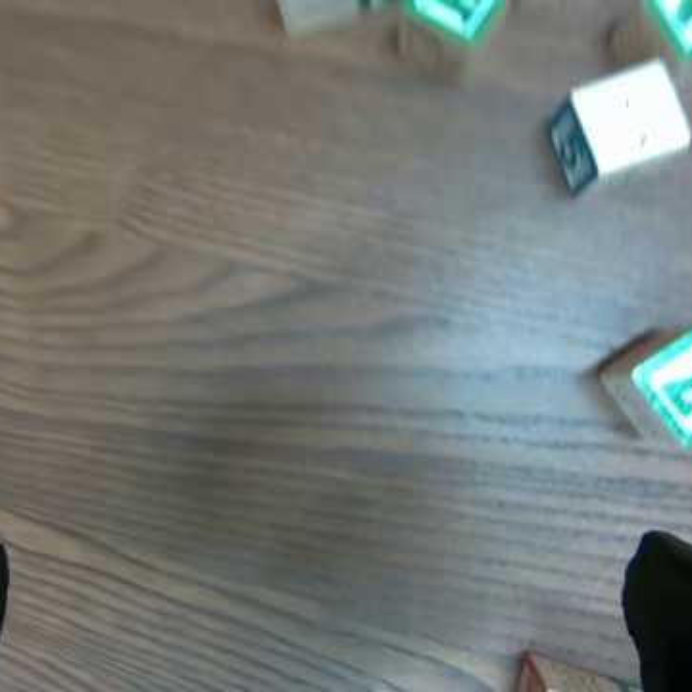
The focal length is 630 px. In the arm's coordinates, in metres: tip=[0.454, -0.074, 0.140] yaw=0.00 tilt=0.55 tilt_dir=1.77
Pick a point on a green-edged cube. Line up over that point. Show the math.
Green-edged cube: at (681, 383)
Spot straight below the gripper: (335, 467)
Error right in the picture ≈ 0.111 m
Error up in the picture ≈ 0.032 m
Picture right, in the arm's axes = (cos(yaw), sin(yaw)) = (cos(0.00), sin(0.00)) = (1.000, 0.000)
Picture up, in the arm's axes = (-sin(yaw), cos(yaw)) = (0.000, 1.000)
Move = error right · picture right + error up · picture up = 0.111 · (1.000, 0.000) + 0.032 · (0.000, 1.000) = (0.111, 0.032) m
Goal = tip + move = (0.454, -0.074) + (0.111, 0.032) = (0.565, -0.042) m
Distance to move = √(0.111² + 0.032²) = 0.116 m
Already lined up (within 0.02 m)? 0.116 ≥ 0.02, so no
